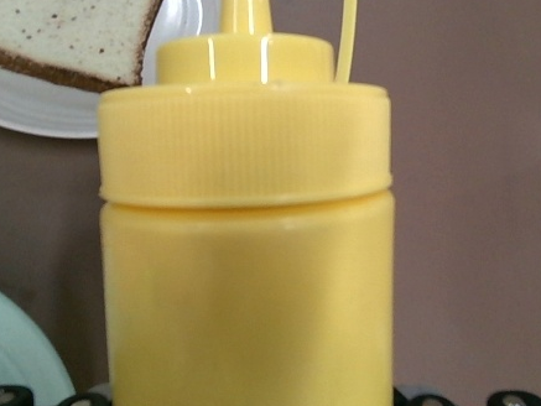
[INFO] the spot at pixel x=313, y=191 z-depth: 8.1 cm
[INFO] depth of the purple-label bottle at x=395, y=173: not in this picture
